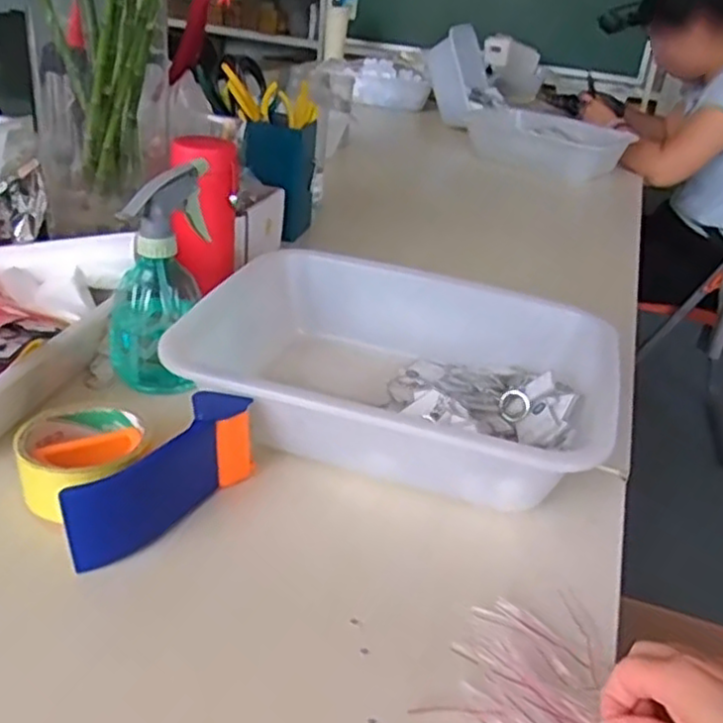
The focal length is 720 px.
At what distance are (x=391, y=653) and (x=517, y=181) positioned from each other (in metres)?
1.254

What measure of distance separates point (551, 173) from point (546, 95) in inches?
32.50

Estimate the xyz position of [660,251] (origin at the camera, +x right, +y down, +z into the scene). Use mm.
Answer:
(717, -265, 1726)

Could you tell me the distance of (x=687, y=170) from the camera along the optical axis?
1597 millimetres

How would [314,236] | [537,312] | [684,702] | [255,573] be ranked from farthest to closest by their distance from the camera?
1. [314,236]
2. [537,312]
3. [255,573]
4. [684,702]

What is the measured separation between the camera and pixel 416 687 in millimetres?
395

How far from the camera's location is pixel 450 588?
0.457 meters

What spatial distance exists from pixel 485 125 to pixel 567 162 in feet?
0.661

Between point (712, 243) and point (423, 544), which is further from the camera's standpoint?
point (712, 243)

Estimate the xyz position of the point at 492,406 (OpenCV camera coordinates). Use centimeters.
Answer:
(10.8, 3.7, 59.4)

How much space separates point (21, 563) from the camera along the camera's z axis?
444 millimetres

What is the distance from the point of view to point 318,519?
1.630 feet

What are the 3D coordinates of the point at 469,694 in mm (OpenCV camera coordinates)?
(59, 182, 393)

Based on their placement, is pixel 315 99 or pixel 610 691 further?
pixel 315 99

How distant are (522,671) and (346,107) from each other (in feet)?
4.171

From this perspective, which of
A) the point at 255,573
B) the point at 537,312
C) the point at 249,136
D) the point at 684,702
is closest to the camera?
the point at 684,702

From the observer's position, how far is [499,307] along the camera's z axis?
0.668 m

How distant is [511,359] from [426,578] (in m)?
0.280

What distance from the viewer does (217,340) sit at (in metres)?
0.616

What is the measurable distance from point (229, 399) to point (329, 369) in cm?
16.0

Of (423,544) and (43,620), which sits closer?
(43,620)

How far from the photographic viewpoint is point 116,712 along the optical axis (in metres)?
0.368

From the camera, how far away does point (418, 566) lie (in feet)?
1.545
